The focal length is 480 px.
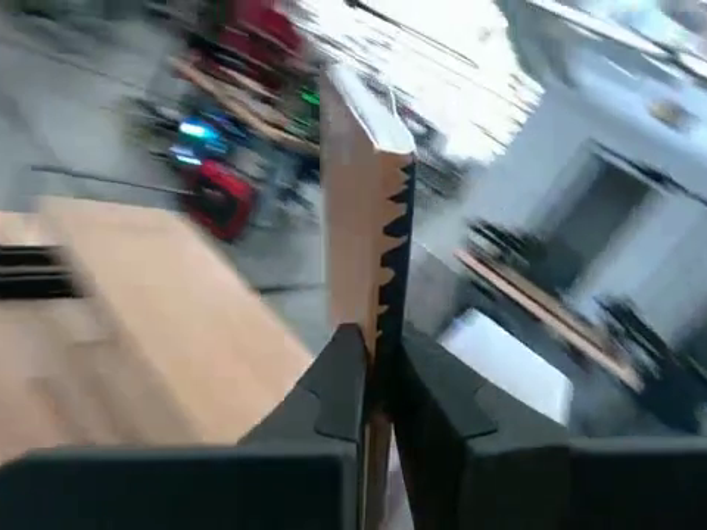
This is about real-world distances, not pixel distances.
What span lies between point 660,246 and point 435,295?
5.241 feet

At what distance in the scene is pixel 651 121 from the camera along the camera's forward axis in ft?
10.99

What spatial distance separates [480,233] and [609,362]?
1.16 m

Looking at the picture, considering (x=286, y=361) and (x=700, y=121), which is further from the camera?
(x=700, y=121)

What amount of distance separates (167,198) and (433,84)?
2.20 meters

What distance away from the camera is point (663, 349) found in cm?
315.0

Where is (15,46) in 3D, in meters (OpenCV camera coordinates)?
(-2.741, -1.774, 3.727)

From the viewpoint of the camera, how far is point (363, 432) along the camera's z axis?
0.226 feet

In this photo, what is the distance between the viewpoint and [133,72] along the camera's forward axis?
13.226 feet

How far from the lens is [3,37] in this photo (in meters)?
3.61

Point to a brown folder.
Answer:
[352,221]

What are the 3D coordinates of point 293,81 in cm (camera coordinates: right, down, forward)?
(-47.0, -143.5, 373.8)

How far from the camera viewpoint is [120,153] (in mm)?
3246

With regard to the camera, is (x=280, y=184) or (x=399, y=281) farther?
(x=280, y=184)

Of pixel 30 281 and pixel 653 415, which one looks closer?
pixel 30 281

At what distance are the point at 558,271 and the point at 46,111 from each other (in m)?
3.82

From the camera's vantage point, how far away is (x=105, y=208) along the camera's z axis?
1.791 ft

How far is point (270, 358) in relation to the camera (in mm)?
483
